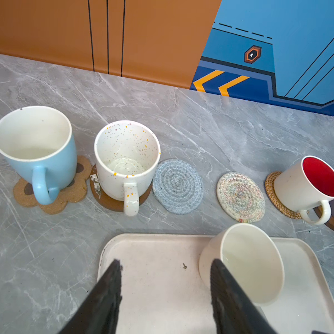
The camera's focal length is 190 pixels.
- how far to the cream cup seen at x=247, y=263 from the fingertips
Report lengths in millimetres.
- 229 mm from the fingertips.
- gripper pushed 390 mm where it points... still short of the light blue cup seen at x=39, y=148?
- no
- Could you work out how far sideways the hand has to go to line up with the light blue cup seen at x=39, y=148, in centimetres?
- 19.2 cm to the left, more or less.
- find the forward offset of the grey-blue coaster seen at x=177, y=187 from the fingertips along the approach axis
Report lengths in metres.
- Roughly 0.242 m.
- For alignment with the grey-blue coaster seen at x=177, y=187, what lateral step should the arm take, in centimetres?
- Roughly 2.5 cm to the right for the grey-blue coaster seen at x=177, y=187.
